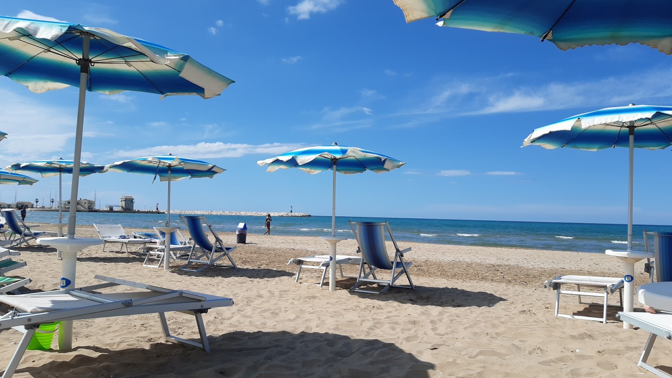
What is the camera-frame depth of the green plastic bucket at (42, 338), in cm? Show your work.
Opposite edges: (26, 349), (59, 322)
Physical size across the line of sight: about 29.4 cm
Size in pixels = sqrt((59 - 26)^2 + (349 - 322)^2) = 43 px
Focal length: about 410 px
Distance = focal length * physical size / size in pixels = 410 * 29.4 / 43 = 280.3 cm
